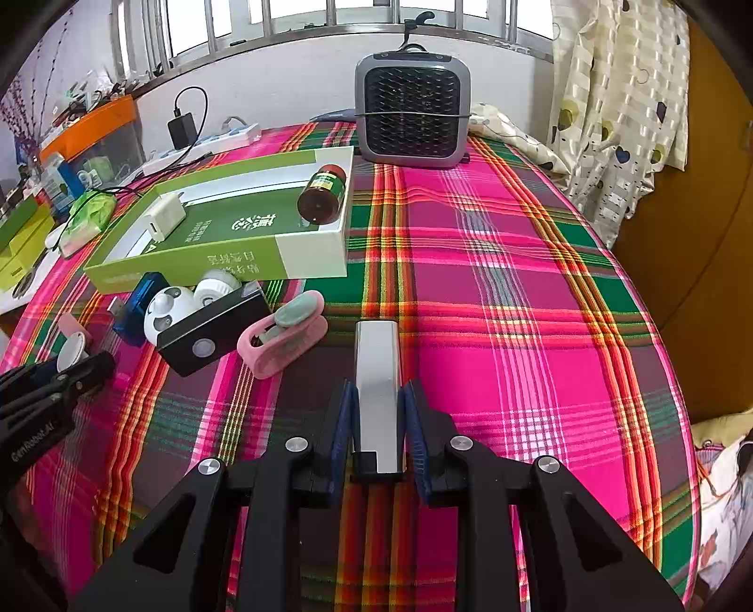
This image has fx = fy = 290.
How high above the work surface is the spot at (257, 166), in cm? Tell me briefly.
Measured up from the work surface, the spot at (257, 166) is at 2.8 centimetres.
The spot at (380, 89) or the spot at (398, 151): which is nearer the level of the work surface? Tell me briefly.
The one that's lower is the spot at (398, 151).
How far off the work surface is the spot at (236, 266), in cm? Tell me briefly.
The spot at (236, 266) is 1.6 centimetres above the work surface.
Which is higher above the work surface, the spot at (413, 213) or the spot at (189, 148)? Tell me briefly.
The one that's higher is the spot at (189, 148).
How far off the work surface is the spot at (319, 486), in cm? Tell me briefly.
The spot at (319, 486) is 4.2 centimetres above the work surface.
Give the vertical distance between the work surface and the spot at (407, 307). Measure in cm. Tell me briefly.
The spot at (407, 307) is 0.0 centimetres above the work surface.
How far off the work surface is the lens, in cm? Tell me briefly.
The lens's height over the work surface is 12.3 centimetres.
